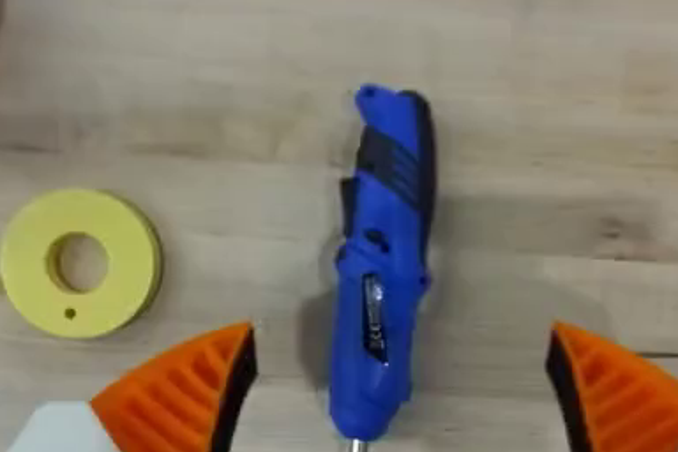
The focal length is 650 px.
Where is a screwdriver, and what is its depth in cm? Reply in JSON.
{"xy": [384, 272], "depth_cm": 36.2}
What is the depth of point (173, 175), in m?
0.396
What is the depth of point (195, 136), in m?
0.396
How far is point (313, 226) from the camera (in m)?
0.400
